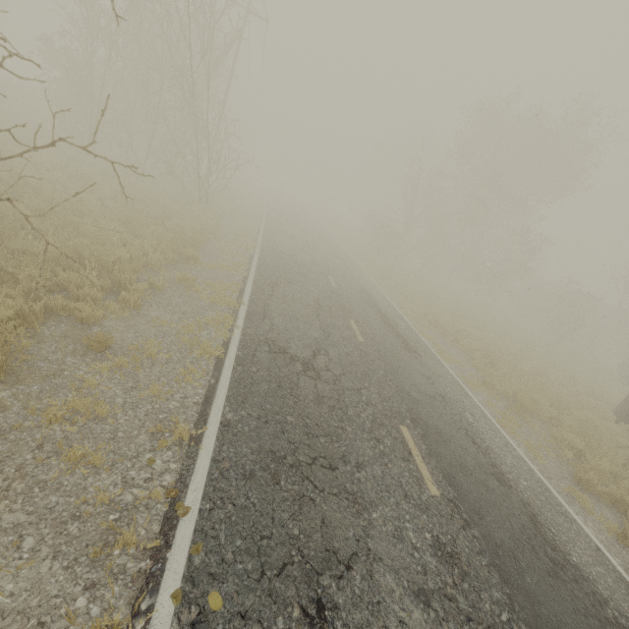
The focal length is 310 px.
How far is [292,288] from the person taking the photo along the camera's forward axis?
11.5 m

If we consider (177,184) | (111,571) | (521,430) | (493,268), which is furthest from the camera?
(493,268)

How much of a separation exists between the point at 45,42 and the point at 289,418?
104 ft

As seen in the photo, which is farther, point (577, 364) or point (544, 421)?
point (577, 364)

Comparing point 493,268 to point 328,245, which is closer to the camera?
point 328,245

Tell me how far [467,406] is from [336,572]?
21.5 ft

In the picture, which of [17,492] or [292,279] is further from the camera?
[292,279]

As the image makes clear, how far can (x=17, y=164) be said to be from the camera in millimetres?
11523

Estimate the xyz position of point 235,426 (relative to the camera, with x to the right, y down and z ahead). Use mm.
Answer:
(-1202, 1694, 4777)

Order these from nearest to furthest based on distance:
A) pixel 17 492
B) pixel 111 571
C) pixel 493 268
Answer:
pixel 111 571, pixel 17 492, pixel 493 268

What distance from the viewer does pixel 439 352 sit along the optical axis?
1206cm

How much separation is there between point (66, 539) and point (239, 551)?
163 centimetres

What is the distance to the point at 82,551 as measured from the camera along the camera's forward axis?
2.94m

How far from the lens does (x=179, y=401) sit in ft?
16.3

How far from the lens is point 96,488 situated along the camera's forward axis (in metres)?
3.41

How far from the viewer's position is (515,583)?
13.7 ft

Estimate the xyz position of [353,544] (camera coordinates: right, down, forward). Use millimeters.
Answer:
(466, 2765, 3773)

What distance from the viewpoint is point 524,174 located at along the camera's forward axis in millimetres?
27719

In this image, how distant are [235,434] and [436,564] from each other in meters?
3.11

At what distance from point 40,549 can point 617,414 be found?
19.7 m

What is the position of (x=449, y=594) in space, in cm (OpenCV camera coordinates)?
(158, 328, 369)

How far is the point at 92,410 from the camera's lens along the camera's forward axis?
422cm
